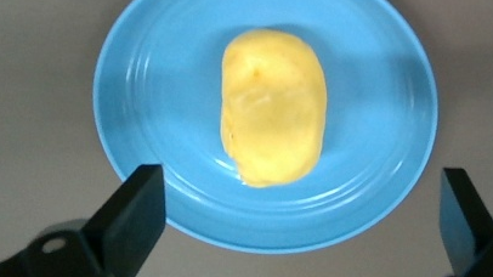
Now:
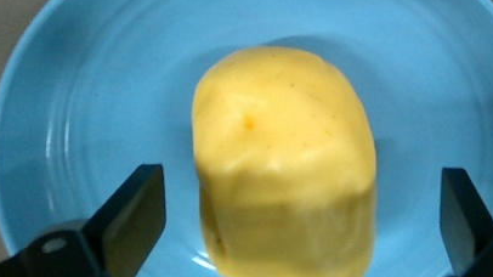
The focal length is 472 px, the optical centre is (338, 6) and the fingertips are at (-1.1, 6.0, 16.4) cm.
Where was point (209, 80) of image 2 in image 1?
[235, 46]
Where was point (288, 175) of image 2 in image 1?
[275, 103]
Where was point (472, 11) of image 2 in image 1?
[391, 20]
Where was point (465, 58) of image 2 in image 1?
[385, 42]
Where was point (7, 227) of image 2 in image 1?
[101, 116]
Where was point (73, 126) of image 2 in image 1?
[144, 63]
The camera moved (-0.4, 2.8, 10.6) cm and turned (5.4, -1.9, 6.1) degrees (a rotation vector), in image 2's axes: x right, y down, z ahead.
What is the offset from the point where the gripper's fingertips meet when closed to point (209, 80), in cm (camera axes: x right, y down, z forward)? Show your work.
In image 1: (235, 46)
Lens distortion: small
Without the rotation = (235, 46) rotated by (-5.4, 1.9, -6.1) degrees = (257, 101)
Parallax in x = 257 - 209 = 48 px
Pixels from centre = 257 - 338 = -81 px
Depth = (focal length · move right - pixels from centre · move ahead) / parallax = (472 · (-0.4) - (-81) · 10.6) / 48 = (-188.8 - (-858.6)) / 48 = 669.8 / 48 = 14.0 cm
Right of the camera = (x - centre x) · depth / focal length = (209 - 338) · 14.0 / 472 = -3.8 cm
Down from the camera = (y - centre y) · depth / focal length = (80 - 6) · 14.0 / 472 = 2.2 cm
From the fingertips = (right, down, depth) - fingertips = (-3.8, 2.2, 14.0) - (-1.1, 6.0, 16.4) = (-2.7, -3.8, -2.4) cm
If I closed now, would that point be between the fingertips? no
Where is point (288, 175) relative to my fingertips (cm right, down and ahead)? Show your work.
In image 1: (275, 103)
Lens distortion: small
Without the rotation = (275, 103) rotated by (-5.4, 1.9, -6.1) degrees = (303, 155)
Parallax in y = 155 - 175 = -20 px
Pixels from centre = 155 - 6 = 149 px
Depth = (focal length · move down - pixels from centre · move ahead) / parallax = (472 · 2.8 - 149 · 10.6) / (-20) = (1321.6 - 1579.4) / (-20) = -257.8 / (-20) = 12.9 cm
Right of the camera = (x - centre x) · depth / focal length = (288 - 338) · 12.9 / 472 = -1.4 cm
Down from the camera = (y - centre y) · depth / focal length = (175 - 6) · 12.9 / 472 = 4.6 cm
From the fingertips = (right, down, depth) - fingertips = (-1.4, 4.6, 12.9) - (-1.1, 6.0, 16.4) = (-0.3, -1.4, -3.5) cm
If I closed now, would that point be between the fingertips? maybe
